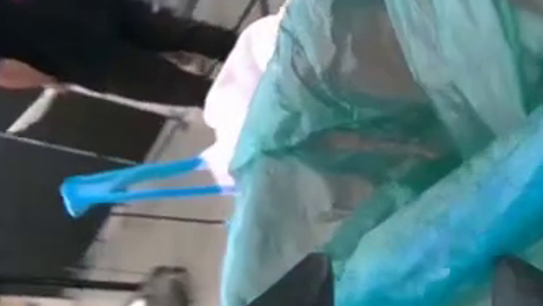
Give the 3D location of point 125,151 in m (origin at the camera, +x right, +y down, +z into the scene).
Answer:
(-0.921, -0.003, 3.683)

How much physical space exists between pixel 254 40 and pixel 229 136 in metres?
0.117

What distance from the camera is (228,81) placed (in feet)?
1.833

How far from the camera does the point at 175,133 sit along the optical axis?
11.733 feet

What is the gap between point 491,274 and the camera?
0.098 metres

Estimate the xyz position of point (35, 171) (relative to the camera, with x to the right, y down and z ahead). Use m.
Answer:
(-1.432, 0.121, 3.609)

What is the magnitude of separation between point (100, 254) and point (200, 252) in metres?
1.744

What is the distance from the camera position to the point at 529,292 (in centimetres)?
7.7

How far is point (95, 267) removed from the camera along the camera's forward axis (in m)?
4.393

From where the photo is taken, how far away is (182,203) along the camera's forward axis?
3.278 m

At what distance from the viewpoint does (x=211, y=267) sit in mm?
2782

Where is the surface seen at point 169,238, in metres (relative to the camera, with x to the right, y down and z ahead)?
(-0.599, 0.519, 3.353)

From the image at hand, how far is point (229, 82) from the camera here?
555mm

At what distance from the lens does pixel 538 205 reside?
95mm
